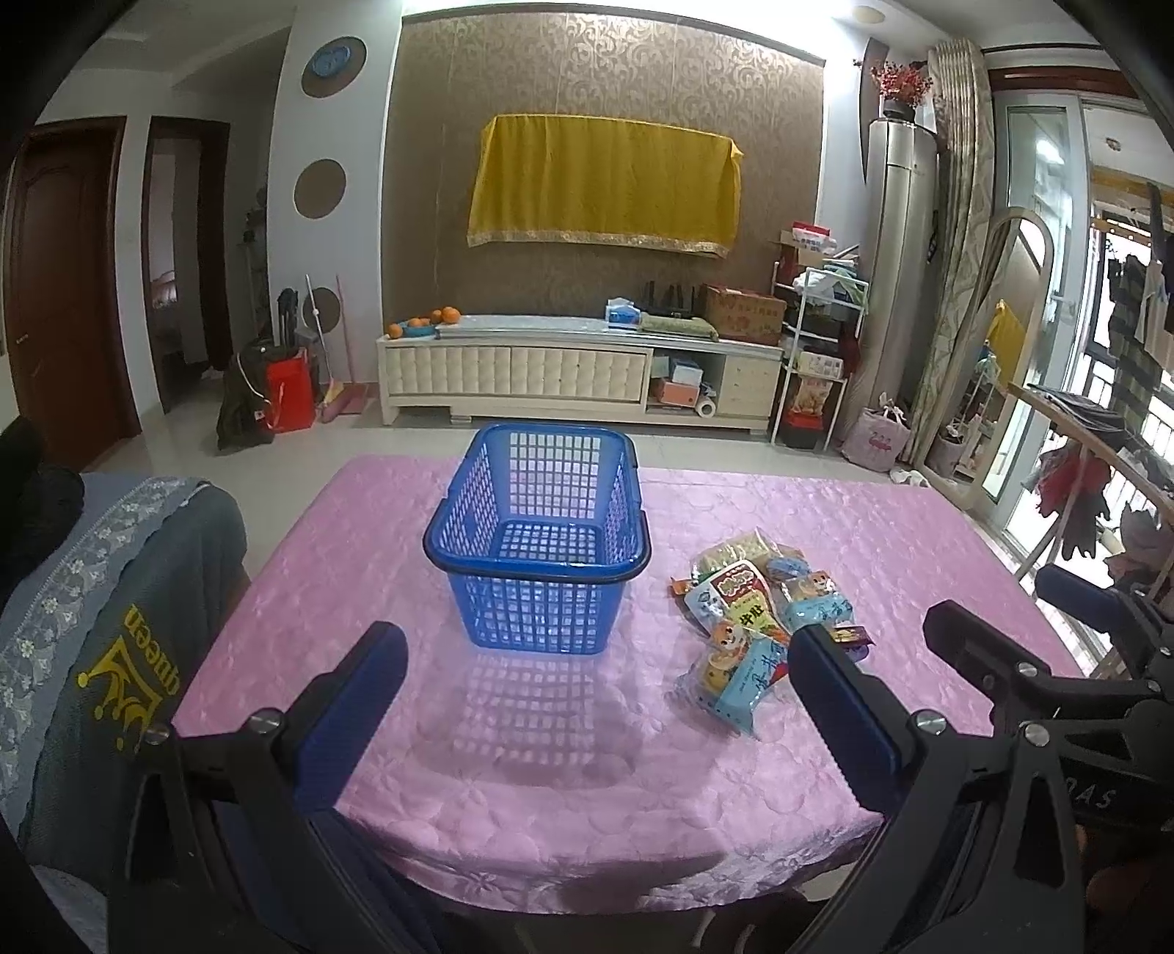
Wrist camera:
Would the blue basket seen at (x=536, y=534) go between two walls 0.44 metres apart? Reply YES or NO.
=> YES
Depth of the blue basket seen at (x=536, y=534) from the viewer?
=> 55.2 centimetres
